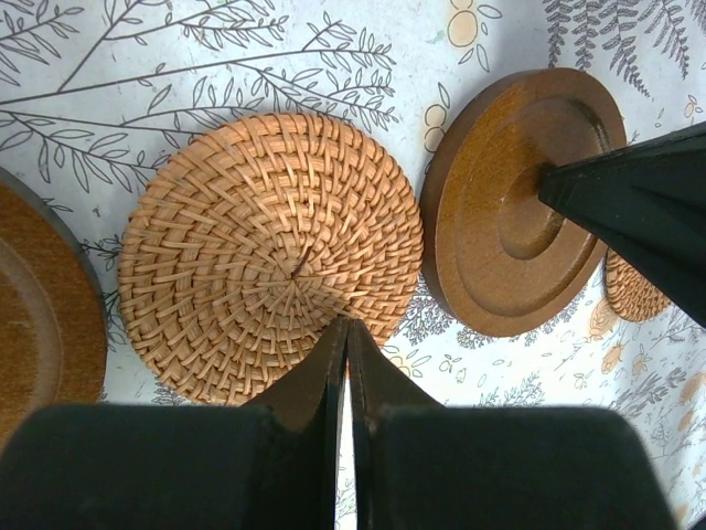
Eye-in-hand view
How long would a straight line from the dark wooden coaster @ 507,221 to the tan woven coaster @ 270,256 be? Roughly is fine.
98 mm.
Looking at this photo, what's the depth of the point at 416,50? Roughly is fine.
137 mm.
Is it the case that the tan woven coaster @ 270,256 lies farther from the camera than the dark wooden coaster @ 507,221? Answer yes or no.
No.
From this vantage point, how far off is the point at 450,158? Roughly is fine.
147 mm.
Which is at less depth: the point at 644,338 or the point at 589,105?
The point at 589,105.
